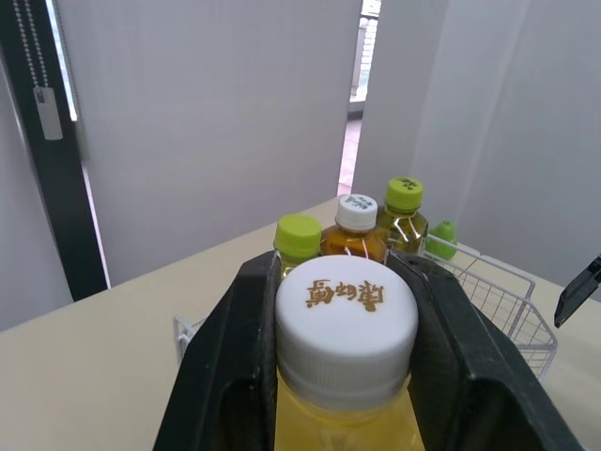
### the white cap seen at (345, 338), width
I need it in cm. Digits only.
2.7

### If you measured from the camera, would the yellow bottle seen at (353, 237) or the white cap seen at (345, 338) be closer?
white cap

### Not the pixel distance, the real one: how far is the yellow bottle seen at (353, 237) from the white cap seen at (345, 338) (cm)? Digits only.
21.6

